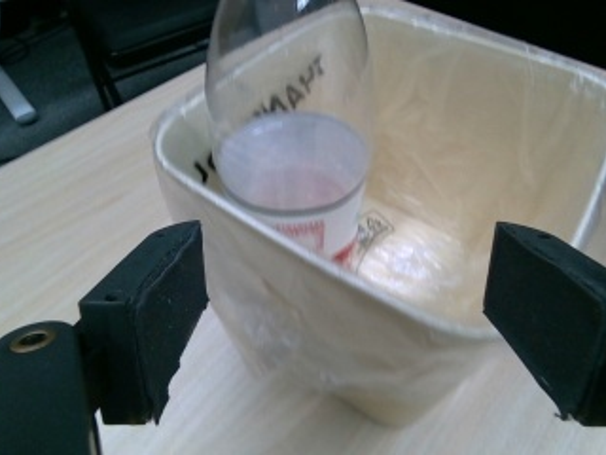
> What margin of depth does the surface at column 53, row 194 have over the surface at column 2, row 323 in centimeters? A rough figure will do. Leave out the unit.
7
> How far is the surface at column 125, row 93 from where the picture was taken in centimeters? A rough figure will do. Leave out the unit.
149
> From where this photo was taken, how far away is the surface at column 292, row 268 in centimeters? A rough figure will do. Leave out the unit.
14
